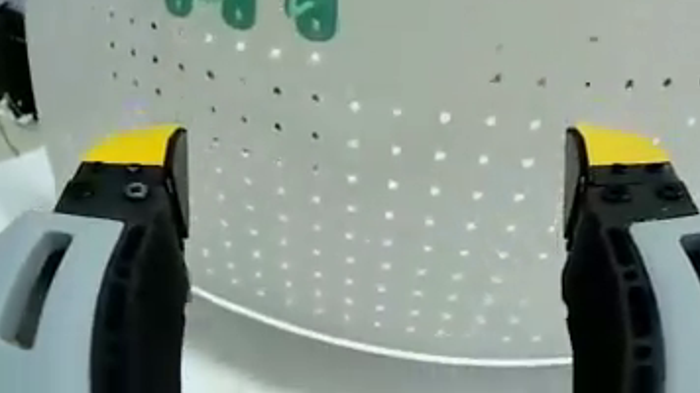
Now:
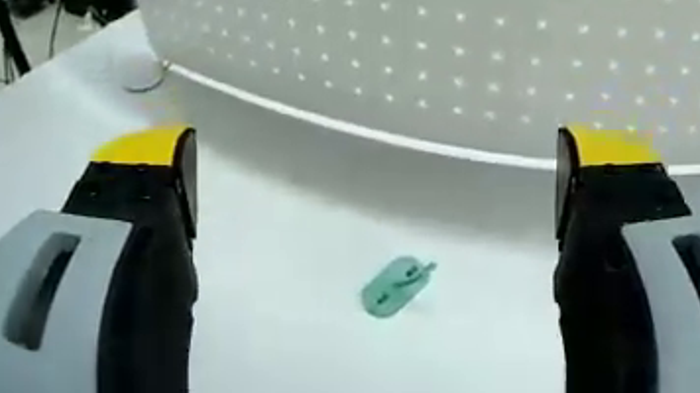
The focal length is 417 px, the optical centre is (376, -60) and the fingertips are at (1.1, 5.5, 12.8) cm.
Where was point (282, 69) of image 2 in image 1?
[210, 251]
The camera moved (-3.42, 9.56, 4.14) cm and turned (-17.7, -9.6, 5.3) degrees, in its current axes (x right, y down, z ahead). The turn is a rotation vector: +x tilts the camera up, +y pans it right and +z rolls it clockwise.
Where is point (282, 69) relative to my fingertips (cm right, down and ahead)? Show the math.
In image 1: (210, 251)
Lens distortion: too large to triangulate
Depth by eye ≈ 33.3 cm
Right of the camera ≈ -7.9 cm
Down from the camera ≈ 10.9 cm
Offset = (right, down, depth) − fingertips = (-7.9, 10.9, 33.3) − (1.1, 5.5, 12.8) = (-9.0, 5.4, 20.5) cm
Between the fingers? no
